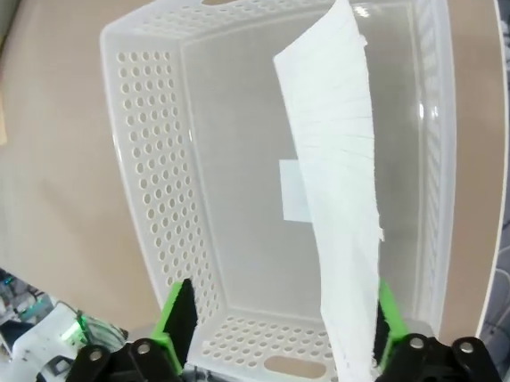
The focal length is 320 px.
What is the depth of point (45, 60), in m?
0.319
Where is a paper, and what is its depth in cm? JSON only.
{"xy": [294, 198], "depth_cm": 25.1}
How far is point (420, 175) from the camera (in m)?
0.211
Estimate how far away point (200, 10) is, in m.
0.177
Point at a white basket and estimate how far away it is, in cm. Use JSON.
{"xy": [194, 101], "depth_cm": 25.6}
